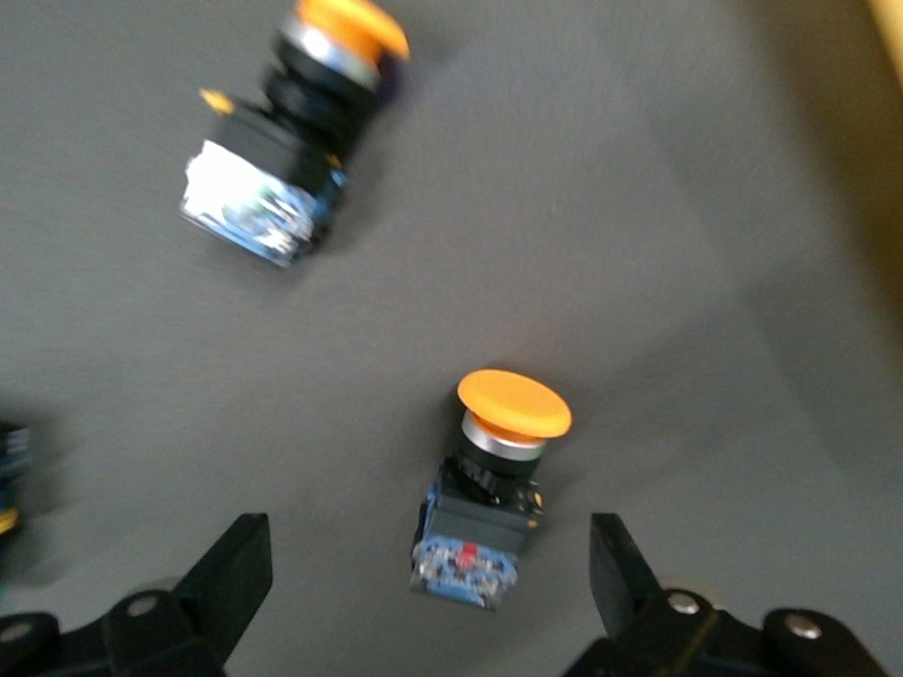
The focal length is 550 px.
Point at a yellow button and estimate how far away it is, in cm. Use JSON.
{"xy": [512, 405], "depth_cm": 18.3}
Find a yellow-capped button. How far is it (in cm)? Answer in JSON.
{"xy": [356, 24], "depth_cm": 14.8}
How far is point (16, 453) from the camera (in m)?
0.204
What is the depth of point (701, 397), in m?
0.205
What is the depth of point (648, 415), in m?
0.207
